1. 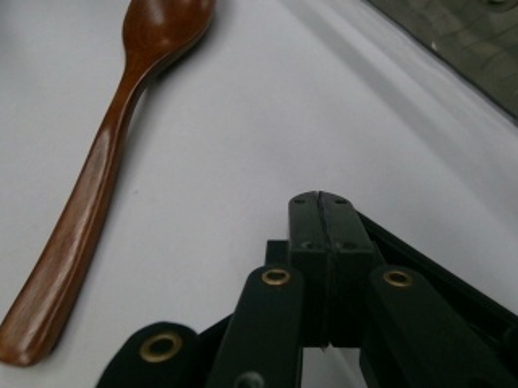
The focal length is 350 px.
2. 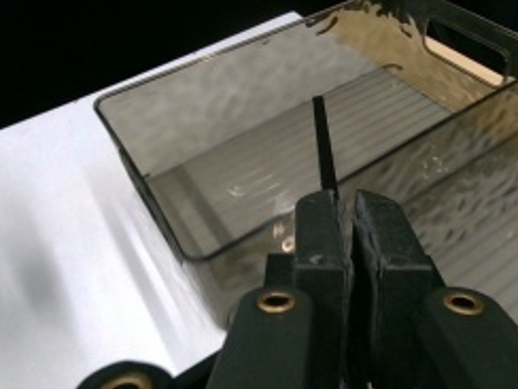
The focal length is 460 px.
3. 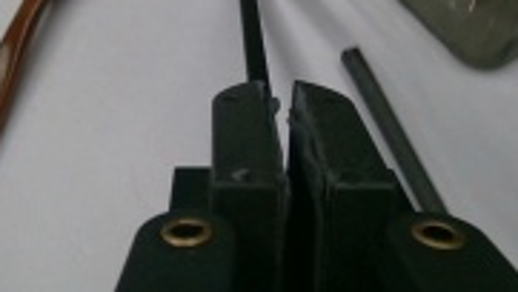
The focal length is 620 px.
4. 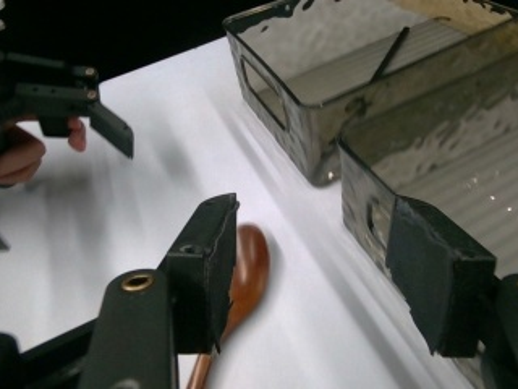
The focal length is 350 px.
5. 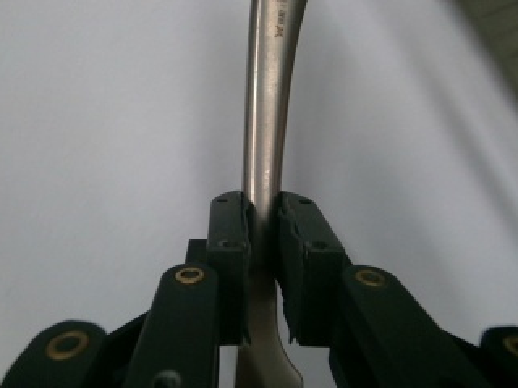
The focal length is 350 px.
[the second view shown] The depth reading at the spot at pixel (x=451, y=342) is 59 millimetres.
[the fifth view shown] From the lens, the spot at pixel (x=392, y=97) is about 148 millimetres away.
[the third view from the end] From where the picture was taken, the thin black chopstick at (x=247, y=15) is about 203 millimetres away.
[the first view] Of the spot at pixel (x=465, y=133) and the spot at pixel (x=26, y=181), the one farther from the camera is the spot at pixel (x=26, y=181).
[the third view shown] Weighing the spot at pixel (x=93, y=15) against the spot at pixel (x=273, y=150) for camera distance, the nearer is the spot at pixel (x=273, y=150).
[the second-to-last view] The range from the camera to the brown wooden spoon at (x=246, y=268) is 213 millimetres.
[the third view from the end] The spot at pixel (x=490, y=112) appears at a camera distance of 195 millimetres.
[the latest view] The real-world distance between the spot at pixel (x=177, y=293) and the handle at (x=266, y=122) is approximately 44 millimetres.
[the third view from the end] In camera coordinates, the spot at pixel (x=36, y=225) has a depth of 182 millimetres.
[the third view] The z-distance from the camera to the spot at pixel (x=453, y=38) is 201 millimetres.
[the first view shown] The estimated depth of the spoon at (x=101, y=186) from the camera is 126 millimetres.
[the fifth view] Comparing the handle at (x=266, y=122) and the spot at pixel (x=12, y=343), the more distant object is the spot at pixel (x=12, y=343).
